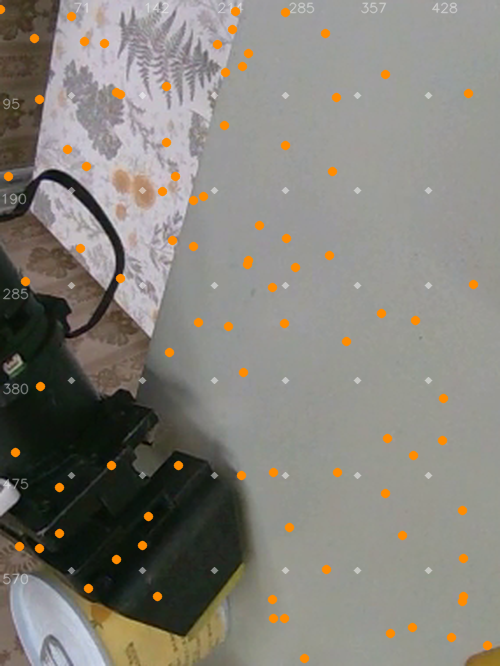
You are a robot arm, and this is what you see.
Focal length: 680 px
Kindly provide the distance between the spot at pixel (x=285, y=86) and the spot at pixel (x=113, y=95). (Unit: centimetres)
64.6
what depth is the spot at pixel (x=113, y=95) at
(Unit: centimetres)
78.4
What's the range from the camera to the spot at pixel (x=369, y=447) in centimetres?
21.7
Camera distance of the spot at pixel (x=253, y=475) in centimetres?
26.1
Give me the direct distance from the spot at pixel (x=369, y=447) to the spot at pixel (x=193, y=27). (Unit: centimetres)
57.7
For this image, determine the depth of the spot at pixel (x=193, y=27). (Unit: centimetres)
67.2
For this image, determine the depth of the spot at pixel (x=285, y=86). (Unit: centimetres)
19.5
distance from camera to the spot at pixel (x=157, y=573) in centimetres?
23.9
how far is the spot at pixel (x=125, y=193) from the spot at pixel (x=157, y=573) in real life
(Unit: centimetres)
65.0
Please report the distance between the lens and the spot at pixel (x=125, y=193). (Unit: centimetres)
82.6
